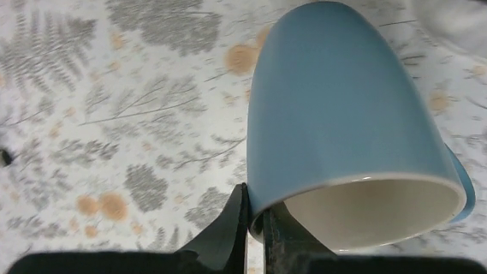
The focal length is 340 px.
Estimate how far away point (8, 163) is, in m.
0.451
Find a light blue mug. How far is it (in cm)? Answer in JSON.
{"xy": [346, 147], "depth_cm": 10.4}
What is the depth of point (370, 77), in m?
0.118
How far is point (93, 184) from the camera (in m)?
0.423
